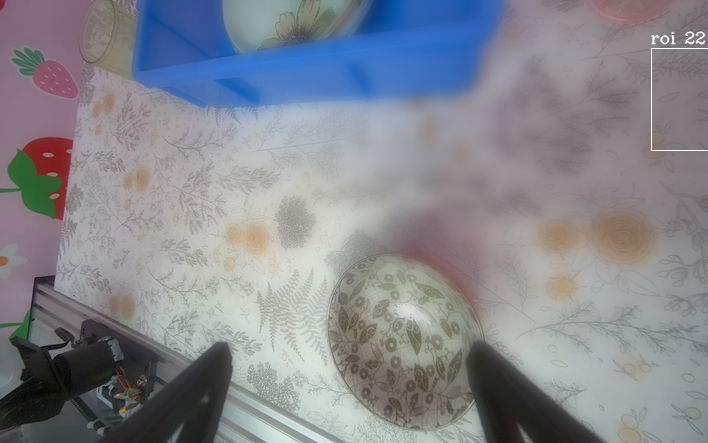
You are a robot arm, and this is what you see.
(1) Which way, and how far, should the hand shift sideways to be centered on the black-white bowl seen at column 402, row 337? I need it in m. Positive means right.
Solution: 0.050
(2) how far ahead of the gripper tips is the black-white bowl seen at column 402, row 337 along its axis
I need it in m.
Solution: 0.094
